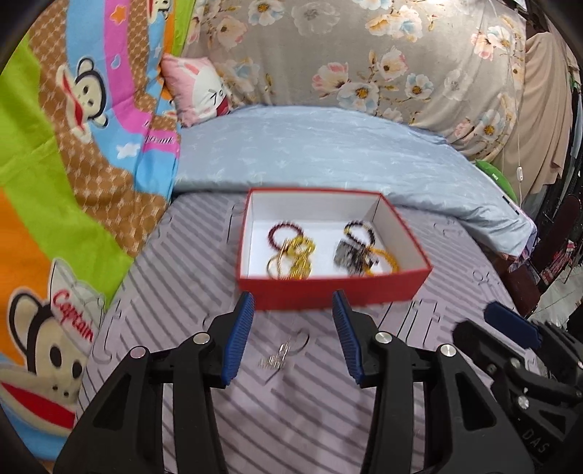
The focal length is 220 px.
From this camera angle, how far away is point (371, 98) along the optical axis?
956mm

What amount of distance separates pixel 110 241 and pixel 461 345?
451 millimetres

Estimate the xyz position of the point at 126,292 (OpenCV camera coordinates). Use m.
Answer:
(-0.227, 0.076, 0.241)

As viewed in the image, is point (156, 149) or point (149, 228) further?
point (156, 149)

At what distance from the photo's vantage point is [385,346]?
7.0 cm

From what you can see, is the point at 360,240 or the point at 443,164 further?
the point at 443,164

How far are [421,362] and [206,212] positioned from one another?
0.399m

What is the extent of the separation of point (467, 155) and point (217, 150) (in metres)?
1.307

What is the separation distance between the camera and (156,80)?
0.565 metres

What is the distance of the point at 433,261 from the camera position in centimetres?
33.0

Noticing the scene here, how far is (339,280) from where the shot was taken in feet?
0.721

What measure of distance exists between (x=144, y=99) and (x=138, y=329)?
0.669 metres

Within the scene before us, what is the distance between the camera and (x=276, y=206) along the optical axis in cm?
36.7

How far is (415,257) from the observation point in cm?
26.9

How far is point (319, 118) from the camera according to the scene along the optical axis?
3.008ft

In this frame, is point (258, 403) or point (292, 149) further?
point (292, 149)

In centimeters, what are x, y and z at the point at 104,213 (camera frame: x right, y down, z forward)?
(-33.6, -4.2, 29.7)

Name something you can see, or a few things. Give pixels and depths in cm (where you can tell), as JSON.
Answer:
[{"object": "red box", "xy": [329, 291]}, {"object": "striped lilac mat", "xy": [182, 291], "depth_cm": 25.9}, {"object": "black-and-gold beaded bracelet", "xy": [359, 229]}, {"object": "dark red beaded bracelet", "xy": [286, 232]}]
